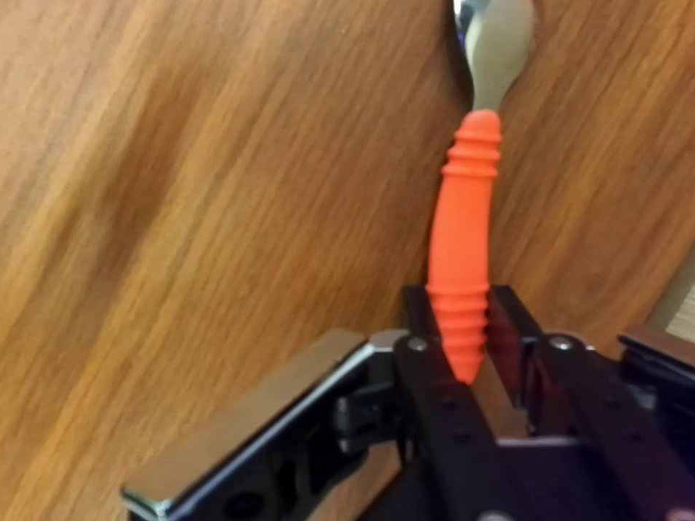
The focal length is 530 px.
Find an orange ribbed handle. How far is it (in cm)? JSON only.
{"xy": [457, 261], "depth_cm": 16.2}
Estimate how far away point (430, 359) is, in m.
0.121
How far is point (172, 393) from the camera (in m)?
0.167
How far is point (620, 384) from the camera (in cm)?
10.5
